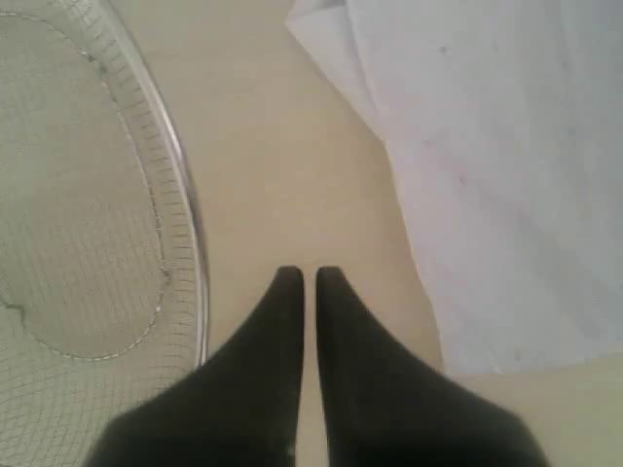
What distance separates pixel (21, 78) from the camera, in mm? 291
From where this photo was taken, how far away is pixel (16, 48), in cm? 28.8
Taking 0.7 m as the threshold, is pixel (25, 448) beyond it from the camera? no
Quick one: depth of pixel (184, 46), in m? 0.276
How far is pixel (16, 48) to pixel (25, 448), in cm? 26.3
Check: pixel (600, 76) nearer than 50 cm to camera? yes
